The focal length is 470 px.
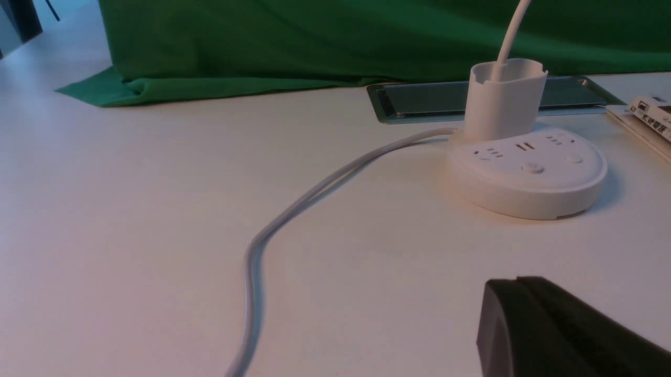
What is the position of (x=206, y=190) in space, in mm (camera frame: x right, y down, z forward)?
(-122, -3, 438)

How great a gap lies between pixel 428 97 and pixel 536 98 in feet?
0.631

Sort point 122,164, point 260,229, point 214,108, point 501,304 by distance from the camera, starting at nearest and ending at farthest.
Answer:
1. point 501,304
2. point 260,229
3. point 122,164
4. point 214,108

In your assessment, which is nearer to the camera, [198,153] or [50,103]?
[198,153]

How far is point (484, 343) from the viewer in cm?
11.0

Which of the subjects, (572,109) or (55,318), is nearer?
(55,318)

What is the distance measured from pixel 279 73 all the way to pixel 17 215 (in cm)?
34.4

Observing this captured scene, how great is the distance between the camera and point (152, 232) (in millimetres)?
390

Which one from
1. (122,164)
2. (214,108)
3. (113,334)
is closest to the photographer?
(113,334)

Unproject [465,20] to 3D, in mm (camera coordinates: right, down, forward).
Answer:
(165, -225, 614)

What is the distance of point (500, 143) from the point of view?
42.9cm

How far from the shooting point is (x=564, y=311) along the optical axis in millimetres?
97

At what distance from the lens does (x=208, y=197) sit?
0.430m

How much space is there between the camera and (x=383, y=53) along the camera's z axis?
62.1cm

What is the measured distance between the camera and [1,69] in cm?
74.5

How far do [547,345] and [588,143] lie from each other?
397 mm

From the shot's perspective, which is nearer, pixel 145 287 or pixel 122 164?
pixel 145 287

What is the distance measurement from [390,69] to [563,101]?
21.8cm

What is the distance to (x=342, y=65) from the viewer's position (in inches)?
24.72

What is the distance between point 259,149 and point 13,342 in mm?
276

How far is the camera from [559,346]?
0.085m

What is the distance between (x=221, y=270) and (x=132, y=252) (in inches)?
3.02

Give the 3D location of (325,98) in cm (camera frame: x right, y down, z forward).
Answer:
(-1.5, -12.3, 60.9)
